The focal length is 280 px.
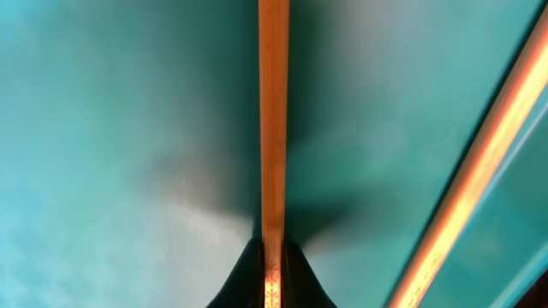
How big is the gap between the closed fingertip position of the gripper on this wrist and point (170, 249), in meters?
0.04

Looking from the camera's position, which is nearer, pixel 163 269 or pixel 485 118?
pixel 485 118

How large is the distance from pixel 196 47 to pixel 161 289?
0.293ft

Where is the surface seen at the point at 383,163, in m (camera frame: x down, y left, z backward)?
(0.003, -0.032, -0.081)

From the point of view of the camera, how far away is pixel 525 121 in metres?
0.07

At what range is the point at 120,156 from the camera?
8.5cm

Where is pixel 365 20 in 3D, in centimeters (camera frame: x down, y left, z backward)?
(-3.2, -2.3, -6.7)

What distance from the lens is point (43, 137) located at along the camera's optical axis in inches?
3.27

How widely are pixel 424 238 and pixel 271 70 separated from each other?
7.5 cm

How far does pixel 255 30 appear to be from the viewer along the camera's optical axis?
65mm

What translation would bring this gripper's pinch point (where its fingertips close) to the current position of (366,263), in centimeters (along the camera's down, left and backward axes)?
(0.4, -3.3, -0.2)

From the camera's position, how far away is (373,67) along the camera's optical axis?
70 millimetres

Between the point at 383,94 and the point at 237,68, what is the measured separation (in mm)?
38

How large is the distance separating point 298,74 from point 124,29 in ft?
0.15

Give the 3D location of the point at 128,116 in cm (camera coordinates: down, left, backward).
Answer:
(-1.0, 4.1, -8.0)

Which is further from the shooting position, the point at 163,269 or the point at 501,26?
the point at 163,269

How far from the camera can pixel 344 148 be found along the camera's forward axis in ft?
0.26

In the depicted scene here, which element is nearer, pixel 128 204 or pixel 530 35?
pixel 530 35

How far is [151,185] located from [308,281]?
56 mm

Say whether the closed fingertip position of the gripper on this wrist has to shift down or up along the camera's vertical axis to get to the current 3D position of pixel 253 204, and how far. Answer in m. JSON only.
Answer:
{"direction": "up", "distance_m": 0.019}

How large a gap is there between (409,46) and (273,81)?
0.114ft

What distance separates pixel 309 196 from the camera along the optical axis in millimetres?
85

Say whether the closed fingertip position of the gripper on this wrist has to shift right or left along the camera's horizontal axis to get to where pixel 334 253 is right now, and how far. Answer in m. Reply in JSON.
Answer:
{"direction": "right", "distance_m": 0.022}

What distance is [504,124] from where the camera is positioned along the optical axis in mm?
73

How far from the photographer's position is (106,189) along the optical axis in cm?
8.9
